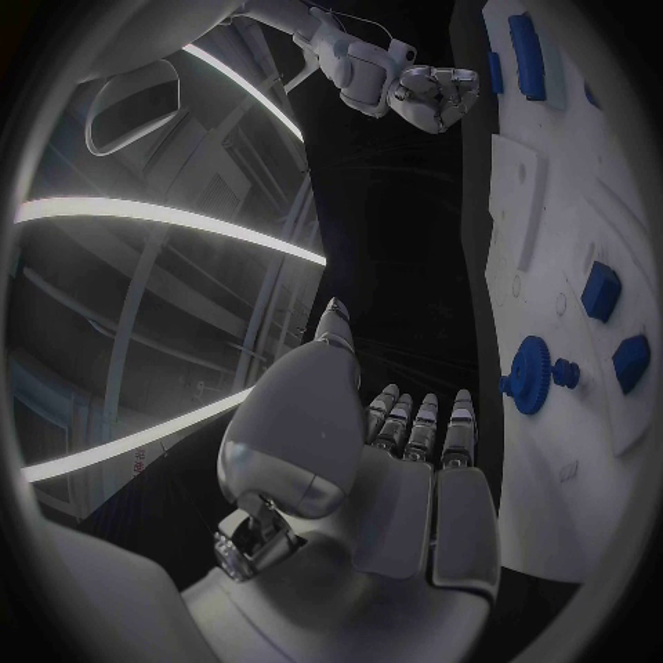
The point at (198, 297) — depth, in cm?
171.8cm
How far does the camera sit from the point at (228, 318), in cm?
204.1cm
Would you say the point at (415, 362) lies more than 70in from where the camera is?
no
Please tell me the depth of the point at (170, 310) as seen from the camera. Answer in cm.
150.9cm
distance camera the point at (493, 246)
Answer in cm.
23.3cm
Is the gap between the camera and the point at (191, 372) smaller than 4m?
yes
